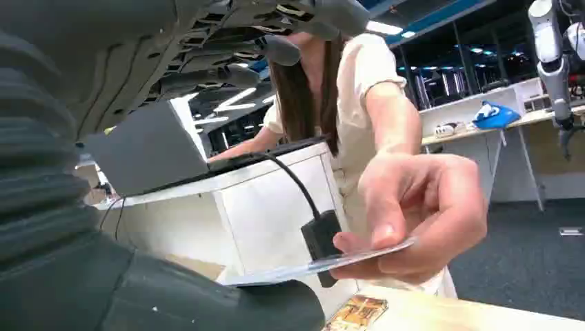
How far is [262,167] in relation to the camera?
0.404m

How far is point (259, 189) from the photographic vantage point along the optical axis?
0.399m

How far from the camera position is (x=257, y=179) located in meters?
0.398

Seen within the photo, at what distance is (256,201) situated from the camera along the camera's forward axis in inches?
15.54

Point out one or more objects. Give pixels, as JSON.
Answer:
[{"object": "thin pale card", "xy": [323, 264]}]

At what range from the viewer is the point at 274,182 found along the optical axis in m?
0.415
